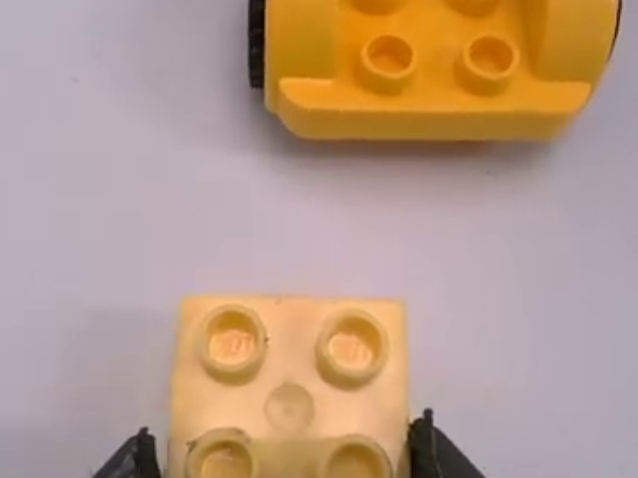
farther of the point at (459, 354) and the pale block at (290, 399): The point at (459, 354)
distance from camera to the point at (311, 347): 9.8 centimeters
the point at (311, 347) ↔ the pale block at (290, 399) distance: 0.8 centimeters
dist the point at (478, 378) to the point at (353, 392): 3.1 centimeters
